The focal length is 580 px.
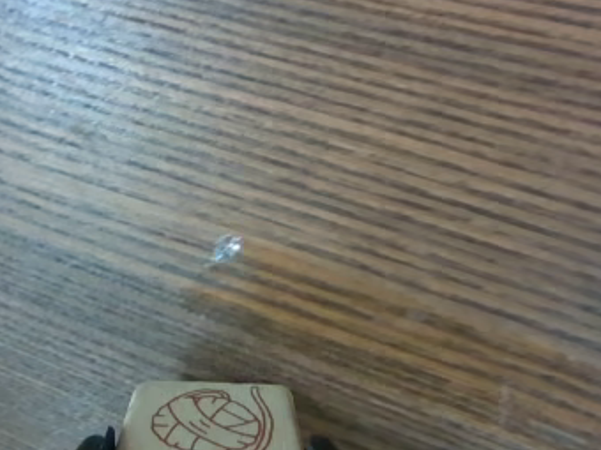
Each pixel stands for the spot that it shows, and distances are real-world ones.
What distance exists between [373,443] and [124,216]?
2.58 inches

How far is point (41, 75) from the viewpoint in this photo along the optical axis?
112mm

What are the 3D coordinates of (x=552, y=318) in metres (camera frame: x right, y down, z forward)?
(0.043, 0.016, 0.105)

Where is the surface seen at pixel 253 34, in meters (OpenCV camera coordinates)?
(-0.009, -0.035, 0.107)

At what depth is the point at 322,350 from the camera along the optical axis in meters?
0.110

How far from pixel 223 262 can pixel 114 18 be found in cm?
5.2

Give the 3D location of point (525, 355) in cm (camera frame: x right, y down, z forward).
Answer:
(3.9, 2.3, 10.6)

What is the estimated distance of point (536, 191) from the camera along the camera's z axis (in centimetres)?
10.4

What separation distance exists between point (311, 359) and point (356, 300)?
14 millimetres

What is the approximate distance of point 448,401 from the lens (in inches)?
4.25

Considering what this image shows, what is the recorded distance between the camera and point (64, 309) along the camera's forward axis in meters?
0.115

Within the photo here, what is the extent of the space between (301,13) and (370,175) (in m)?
0.032

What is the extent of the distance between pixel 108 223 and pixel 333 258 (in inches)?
1.79

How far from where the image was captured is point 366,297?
0.108m

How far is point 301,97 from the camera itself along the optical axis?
10.7cm

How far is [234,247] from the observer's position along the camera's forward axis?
4.34 inches

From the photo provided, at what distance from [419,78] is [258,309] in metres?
0.051

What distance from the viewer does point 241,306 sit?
0.111 meters
